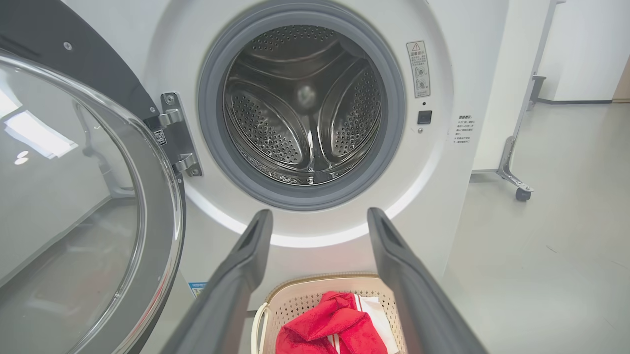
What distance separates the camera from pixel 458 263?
2.722ft

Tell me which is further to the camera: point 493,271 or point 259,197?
point 493,271

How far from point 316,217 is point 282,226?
0.250ft

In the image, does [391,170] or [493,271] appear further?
[493,271]

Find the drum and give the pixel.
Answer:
[305, 112]

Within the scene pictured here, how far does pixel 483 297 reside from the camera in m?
0.714

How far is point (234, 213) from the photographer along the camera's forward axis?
49.0 centimetres

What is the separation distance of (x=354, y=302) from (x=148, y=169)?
456 millimetres

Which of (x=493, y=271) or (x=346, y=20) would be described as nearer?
(x=346, y=20)

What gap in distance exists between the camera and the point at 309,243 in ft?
1.730

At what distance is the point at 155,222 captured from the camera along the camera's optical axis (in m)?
0.300

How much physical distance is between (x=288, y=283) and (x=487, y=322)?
0.578 metres

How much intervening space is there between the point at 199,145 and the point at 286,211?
0.684ft

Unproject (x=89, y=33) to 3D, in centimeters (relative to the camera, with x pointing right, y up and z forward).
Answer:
(-24.9, 15.9, 25.9)

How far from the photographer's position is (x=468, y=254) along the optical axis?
883 millimetres

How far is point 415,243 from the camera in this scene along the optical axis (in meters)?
0.522

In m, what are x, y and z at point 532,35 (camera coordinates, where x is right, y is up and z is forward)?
(0.838, 0.548, 0.905)

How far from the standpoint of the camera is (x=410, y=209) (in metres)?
0.489
